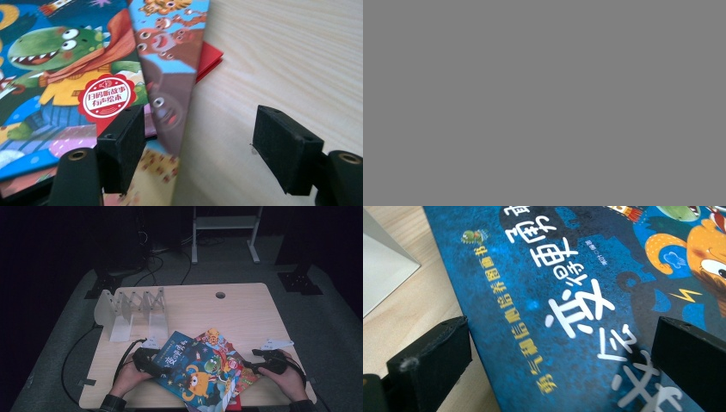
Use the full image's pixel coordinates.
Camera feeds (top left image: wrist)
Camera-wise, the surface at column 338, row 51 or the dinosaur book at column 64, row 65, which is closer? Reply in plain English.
Weighing the surface at column 338, row 51 against the dinosaur book at column 64, row 65 for camera distance, the nearer is the dinosaur book at column 64, row 65.
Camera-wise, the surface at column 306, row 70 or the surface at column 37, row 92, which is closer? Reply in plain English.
Weighing the surface at column 306, row 70 against the surface at column 37, row 92 for camera distance, the nearer is the surface at column 37, row 92.
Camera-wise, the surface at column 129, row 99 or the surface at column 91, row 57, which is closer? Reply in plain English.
Weighing the surface at column 129, row 99 against the surface at column 91, row 57 for camera distance, the nearer is the surface at column 129, row 99.
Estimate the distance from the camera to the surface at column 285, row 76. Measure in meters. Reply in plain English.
Along the camera's viewing axis, the surface at column 285, row 76 is 0.167 meters out.
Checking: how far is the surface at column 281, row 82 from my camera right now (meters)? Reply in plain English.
Along the camera's viewing axis, the surface at column 281, row 82 is 0.164 meters out.
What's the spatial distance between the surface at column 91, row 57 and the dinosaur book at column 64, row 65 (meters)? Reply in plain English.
The vector from the surface at column 91, row 57 to the dinosaur book at column 64, row 65 has a length of 0.020 meters.
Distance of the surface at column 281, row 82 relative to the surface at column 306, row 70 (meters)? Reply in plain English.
From the surface at column 306, row 70 to the surface at column 281, row 82 it is 0.029 meters.
